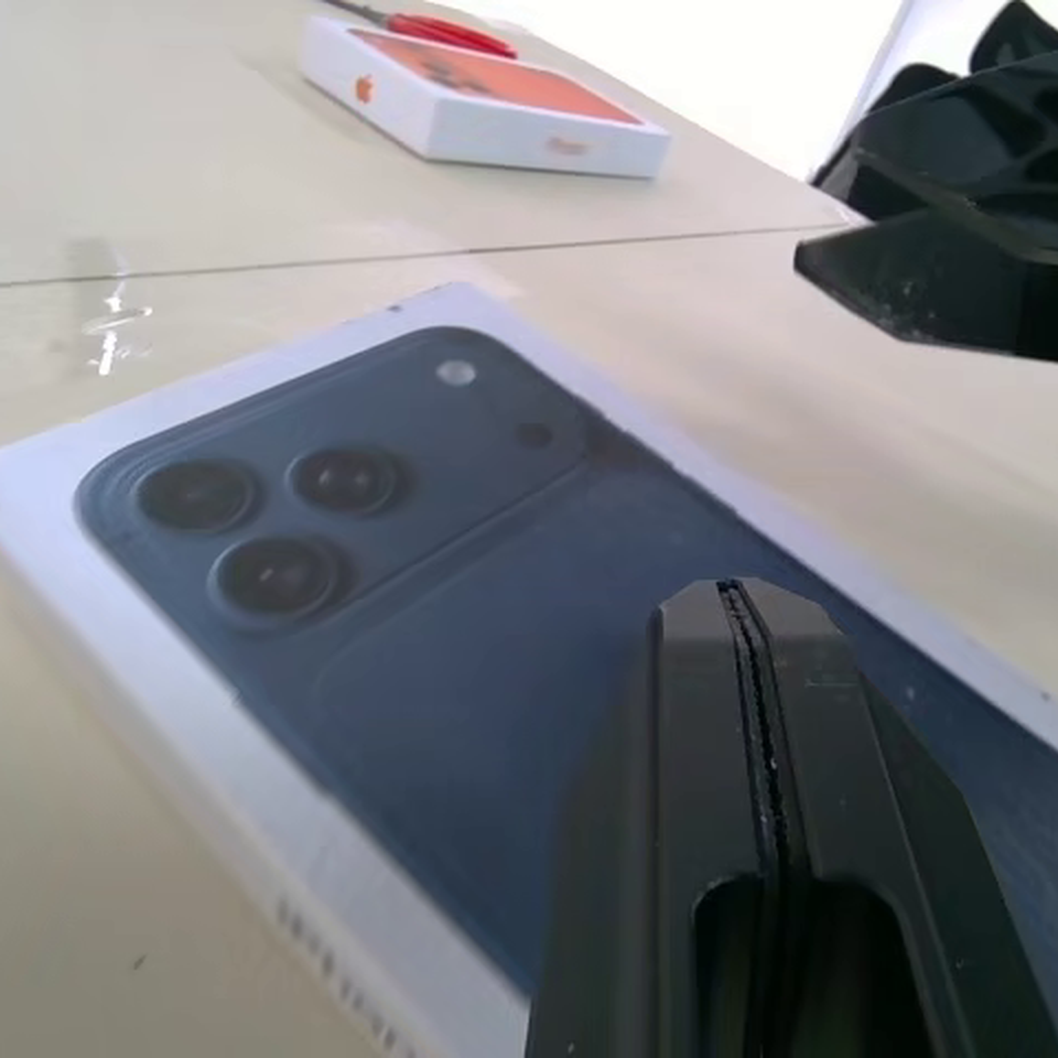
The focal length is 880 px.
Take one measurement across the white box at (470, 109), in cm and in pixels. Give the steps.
Real size ≈ 19.3 cm
Opposite edges: (302, 71), (663, 153)
Size in pixels = √((663 - 302)² + (153 - 71)²) = 370 px
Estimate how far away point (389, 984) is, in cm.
9.2
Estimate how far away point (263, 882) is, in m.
0.100
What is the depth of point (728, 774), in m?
0.064
